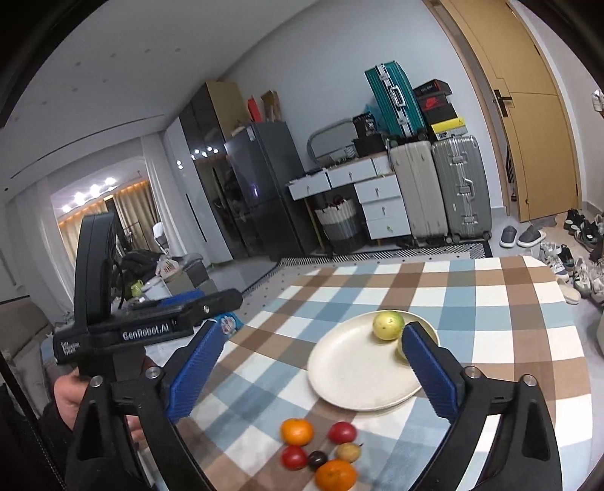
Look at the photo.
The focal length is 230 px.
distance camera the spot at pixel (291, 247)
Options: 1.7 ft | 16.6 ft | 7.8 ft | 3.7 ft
7.8 ft
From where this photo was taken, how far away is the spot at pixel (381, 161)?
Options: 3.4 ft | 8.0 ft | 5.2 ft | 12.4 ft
5.2 ft
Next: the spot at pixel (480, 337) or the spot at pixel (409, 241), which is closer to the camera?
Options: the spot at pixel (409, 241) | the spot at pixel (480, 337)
the spot at pixel (480, 337)
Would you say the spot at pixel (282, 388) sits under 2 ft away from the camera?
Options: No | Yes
Yes
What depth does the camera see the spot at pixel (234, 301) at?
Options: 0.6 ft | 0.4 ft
0.6 ft
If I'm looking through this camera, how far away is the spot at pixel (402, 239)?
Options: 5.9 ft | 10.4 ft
5.9 ft
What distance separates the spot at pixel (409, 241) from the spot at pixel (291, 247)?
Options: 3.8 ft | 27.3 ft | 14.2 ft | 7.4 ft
3.8 ft
